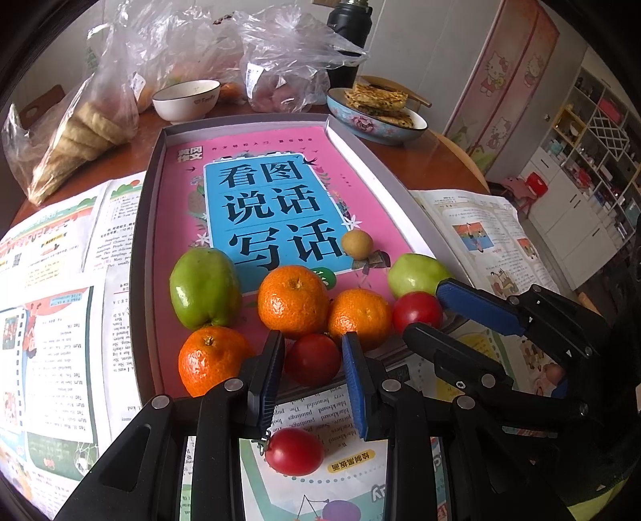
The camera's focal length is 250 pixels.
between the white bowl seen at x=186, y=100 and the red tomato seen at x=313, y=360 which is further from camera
white bowl
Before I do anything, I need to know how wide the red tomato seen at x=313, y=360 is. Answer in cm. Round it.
3
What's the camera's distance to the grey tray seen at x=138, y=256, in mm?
134
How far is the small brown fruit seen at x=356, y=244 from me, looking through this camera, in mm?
180
